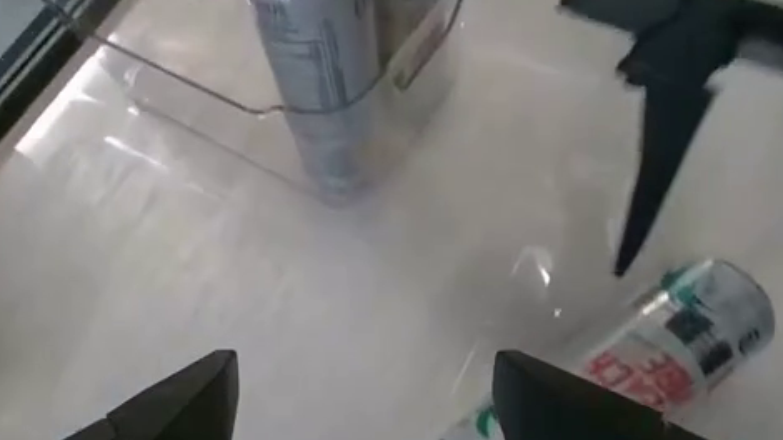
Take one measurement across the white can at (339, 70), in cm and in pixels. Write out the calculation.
Physical size ≈ 5.0 cm
Endpoints: (281, 90), (379, 58)
Size in the image = √((379 - 281)² + (90 - 58)²) = 103 px
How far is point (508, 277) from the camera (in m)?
0.315
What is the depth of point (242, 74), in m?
0.408
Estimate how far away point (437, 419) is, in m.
0.292
